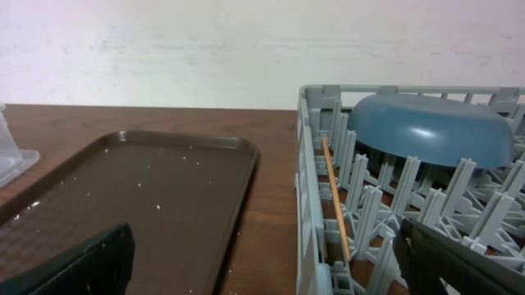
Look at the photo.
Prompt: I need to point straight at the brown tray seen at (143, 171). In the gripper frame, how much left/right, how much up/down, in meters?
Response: left 0.186 meters, down 0.138 meters

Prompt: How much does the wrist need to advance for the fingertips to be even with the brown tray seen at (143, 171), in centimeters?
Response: 28.9 centimeters

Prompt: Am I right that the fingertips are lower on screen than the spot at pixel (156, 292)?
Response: no

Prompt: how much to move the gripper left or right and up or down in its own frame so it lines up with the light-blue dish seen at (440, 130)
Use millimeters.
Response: right 193 millimeters, down 32 millimeters

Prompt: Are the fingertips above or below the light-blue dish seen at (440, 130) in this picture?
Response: below

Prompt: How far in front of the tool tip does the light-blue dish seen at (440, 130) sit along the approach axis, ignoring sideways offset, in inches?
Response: 7.7 inches

